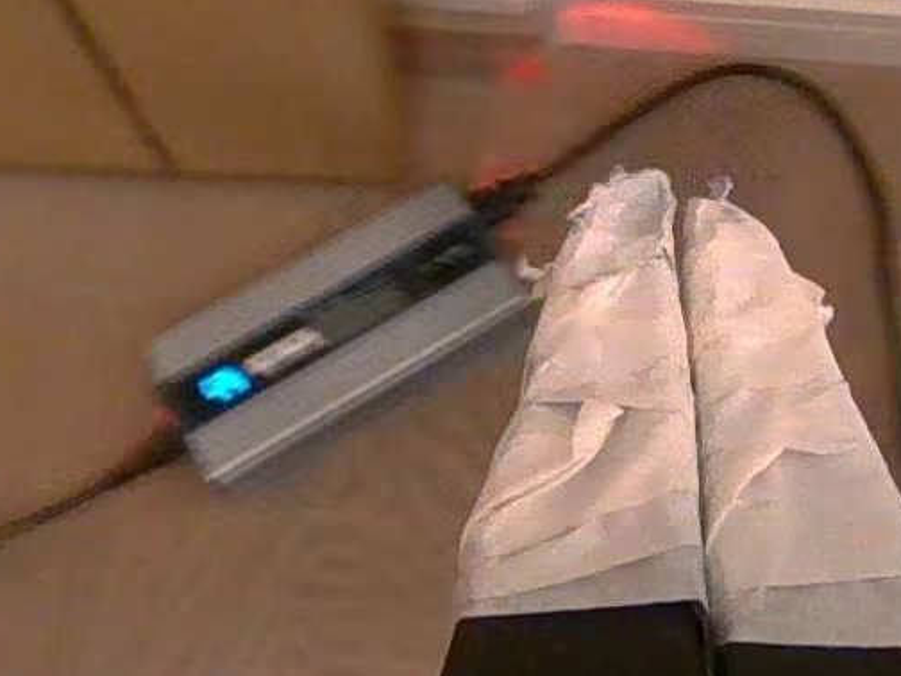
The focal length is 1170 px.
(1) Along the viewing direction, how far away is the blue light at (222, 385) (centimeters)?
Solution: 69.3 cm
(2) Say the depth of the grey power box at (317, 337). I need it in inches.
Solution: 27.8 in
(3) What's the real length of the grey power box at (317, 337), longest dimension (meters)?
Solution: 0.214 m
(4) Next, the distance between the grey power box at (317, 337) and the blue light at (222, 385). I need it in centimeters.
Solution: 6.2 cm
